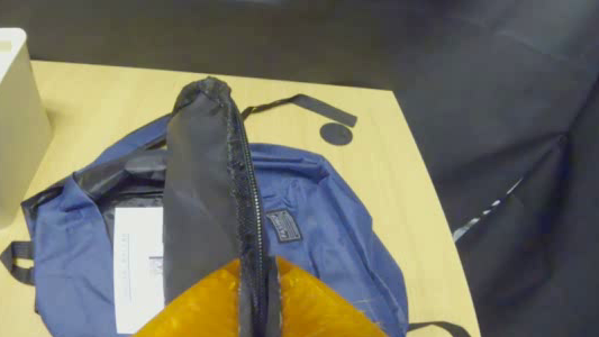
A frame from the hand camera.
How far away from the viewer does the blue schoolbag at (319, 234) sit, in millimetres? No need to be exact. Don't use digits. Four hundred forty-one millimetres.
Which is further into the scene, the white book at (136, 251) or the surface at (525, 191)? The surface at (525, 191).
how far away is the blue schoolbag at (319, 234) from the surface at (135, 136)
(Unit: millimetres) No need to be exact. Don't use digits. Three hundred thirty-nine millimetres.
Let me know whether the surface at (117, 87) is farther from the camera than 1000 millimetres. No.
